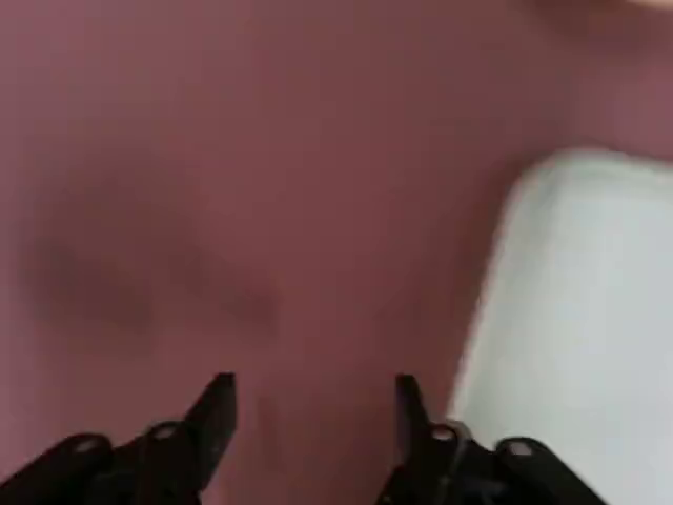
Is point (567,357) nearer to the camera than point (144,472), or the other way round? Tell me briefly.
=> Looking at point (144,472) and point (567,357), the camera sits closer to point (144,472).
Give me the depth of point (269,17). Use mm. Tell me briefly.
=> Point (269,17) has a depth from the camera of 155 mm.
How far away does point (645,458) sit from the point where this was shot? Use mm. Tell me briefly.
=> Measured from the camera, point (645,458) is 254 mm away.
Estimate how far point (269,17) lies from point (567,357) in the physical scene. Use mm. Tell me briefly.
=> The distance of point (567,357) from point (269,17) is about 220 mm.
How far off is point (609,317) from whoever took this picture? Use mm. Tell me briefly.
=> Point (609,317) appears at a camera distance of 218 mm.
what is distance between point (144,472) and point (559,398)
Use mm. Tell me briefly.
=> The vector from point (144,472) to point (559,398) has a length of 223 mm.
